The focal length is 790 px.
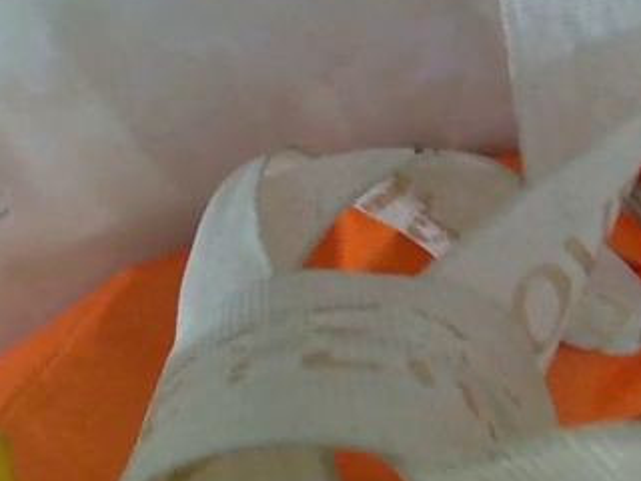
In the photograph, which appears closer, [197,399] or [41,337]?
[197,399]

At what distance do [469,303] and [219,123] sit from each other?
0.055m

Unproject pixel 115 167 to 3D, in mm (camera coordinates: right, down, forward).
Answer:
(-33, -12, 125)

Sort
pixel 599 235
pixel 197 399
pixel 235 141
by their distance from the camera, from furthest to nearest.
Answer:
pixel 235 141 → pixel 599 235 → pixel 197 399

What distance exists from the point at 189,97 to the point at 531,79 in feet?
0.164

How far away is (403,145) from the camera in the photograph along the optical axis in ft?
0.438

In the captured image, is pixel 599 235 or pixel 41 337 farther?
pixel 41 337

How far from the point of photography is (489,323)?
84 mm

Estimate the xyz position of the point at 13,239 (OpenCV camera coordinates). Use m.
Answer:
(-0.052, 0.000, 0.133)

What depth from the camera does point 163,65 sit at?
0.112 meters

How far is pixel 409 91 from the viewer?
12.5 cm

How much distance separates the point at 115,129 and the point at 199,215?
0.024 m

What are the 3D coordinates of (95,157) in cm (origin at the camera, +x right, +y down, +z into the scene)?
(-3.6, -1.3, 12.2)

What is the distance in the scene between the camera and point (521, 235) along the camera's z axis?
0.093 meters

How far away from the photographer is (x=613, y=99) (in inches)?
4.28

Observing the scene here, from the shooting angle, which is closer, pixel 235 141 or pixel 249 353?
pixel 249 353

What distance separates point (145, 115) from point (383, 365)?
0.207ft

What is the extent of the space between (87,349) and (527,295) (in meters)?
0.067

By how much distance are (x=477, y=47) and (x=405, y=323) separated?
0.059 m

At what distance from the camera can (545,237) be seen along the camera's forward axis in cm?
9.5

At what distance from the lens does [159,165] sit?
0.414 feet

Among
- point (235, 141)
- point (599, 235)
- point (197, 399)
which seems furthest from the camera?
point (235, 141)

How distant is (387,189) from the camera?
4.18 inches
